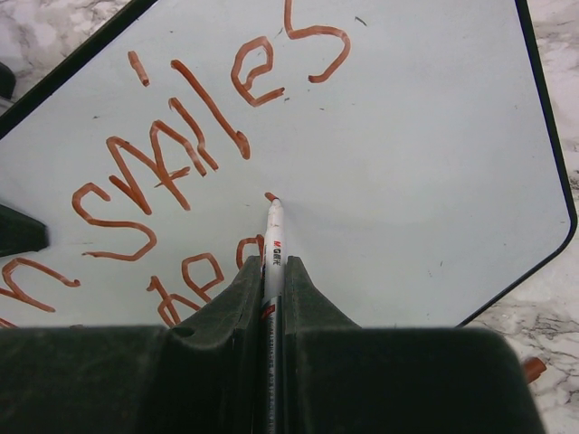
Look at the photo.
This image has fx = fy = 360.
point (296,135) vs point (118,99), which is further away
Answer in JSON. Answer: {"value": "point (296,135)"}
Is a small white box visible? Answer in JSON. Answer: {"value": false}
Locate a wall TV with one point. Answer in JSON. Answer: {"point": null}
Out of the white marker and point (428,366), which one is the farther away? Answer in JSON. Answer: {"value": "white marker"}
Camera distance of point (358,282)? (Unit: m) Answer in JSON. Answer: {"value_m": 0.224}
